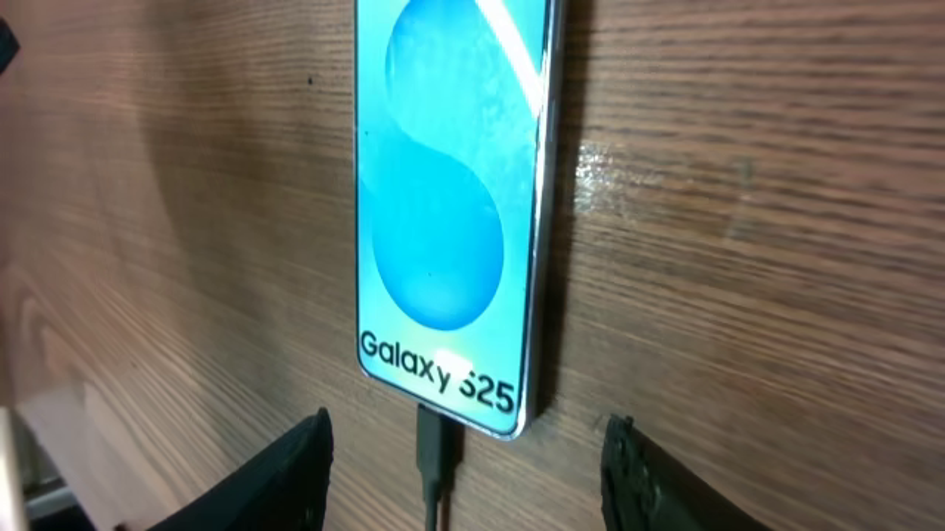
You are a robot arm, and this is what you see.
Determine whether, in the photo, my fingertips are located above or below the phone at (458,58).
Below.
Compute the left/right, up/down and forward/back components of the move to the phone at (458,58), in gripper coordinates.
Left: 0.3 cm / up: 6.8 cm / forward: 6.2 cm.
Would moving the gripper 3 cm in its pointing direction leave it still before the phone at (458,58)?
Yep.
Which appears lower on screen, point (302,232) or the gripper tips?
The gripper tips.
